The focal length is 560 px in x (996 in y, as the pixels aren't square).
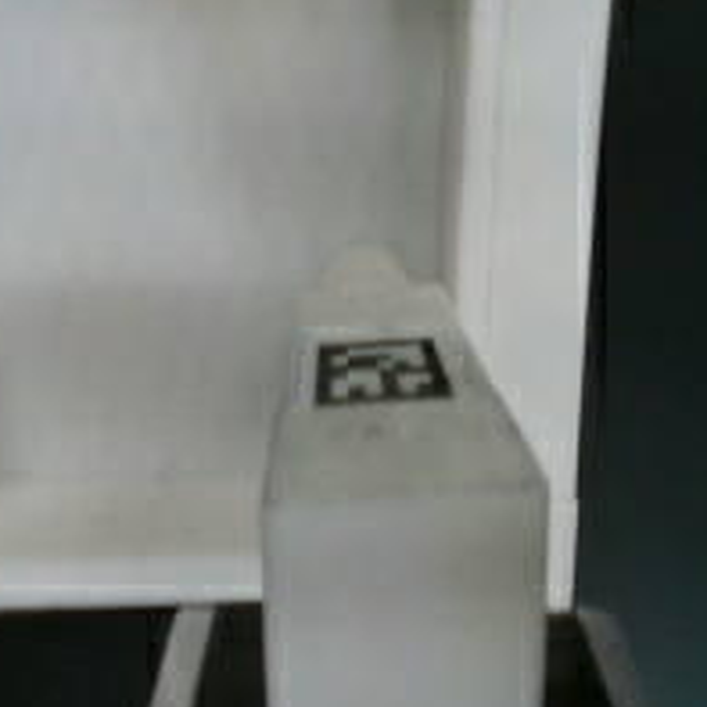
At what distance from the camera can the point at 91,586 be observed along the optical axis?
5.23 inches

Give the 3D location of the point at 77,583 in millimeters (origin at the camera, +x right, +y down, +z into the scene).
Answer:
(-64, 30, 133)

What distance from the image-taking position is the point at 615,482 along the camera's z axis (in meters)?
0.16

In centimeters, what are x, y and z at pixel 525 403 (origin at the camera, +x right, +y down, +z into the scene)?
(3.8, 0.6, 12.4)

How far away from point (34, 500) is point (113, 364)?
30 mm

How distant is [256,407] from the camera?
0.15 metres

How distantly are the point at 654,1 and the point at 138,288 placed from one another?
5.39 inches

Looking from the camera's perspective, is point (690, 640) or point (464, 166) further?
point (690, 640)

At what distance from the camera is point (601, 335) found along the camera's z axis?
0.15 meters

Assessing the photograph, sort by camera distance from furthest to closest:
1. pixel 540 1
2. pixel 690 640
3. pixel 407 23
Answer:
1. pixel 690 640
2. pixel 407 23
3. pixel 540 1

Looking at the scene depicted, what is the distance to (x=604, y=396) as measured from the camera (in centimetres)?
15.5

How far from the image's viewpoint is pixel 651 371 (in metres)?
0.15

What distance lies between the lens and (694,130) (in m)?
0.14

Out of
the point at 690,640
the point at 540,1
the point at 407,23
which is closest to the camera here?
the point at 540,1

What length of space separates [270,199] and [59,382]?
6.4 cm

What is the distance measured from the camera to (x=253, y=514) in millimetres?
142

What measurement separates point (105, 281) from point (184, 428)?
0.098 ft

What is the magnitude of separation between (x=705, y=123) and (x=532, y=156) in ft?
0.20

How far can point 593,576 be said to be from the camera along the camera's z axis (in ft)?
0.54

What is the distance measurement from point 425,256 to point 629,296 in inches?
2.17

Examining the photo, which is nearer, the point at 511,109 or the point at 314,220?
the point at 511,109

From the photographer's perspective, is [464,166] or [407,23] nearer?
[464,166]

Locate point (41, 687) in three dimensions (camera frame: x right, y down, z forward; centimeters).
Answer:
(-9.3, 5.6, 17.0)
